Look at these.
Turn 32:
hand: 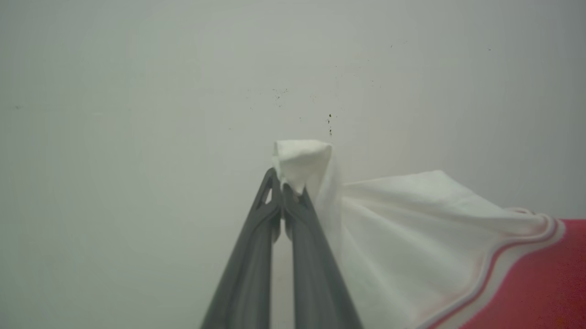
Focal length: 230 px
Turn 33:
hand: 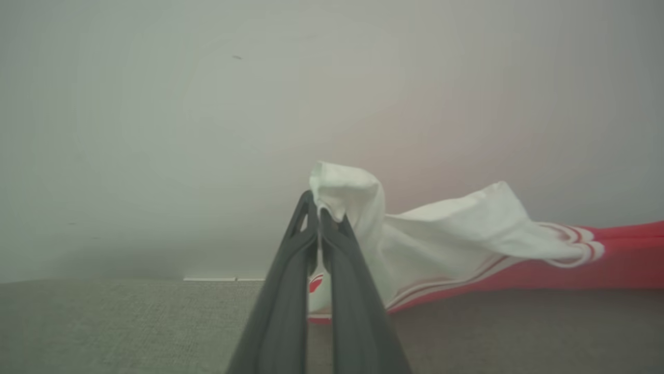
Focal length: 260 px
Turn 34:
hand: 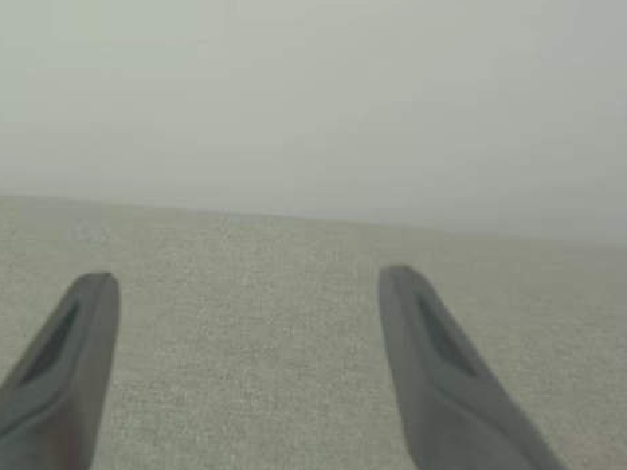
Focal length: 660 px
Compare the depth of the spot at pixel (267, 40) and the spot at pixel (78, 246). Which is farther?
The spot at pixel (267, 40)
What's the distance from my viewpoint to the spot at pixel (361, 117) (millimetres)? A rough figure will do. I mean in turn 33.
297 millimeters
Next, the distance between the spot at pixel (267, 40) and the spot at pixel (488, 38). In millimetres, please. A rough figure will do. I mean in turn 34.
196 millimeters
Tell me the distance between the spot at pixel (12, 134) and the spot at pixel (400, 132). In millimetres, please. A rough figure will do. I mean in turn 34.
384 millimeters
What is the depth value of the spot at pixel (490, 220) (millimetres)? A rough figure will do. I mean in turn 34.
676 millimeters
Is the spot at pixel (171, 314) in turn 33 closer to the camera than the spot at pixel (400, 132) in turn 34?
Yes
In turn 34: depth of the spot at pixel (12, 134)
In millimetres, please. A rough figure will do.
645 millimeters
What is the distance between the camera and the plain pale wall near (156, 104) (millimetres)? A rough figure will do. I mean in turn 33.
294 millimeters
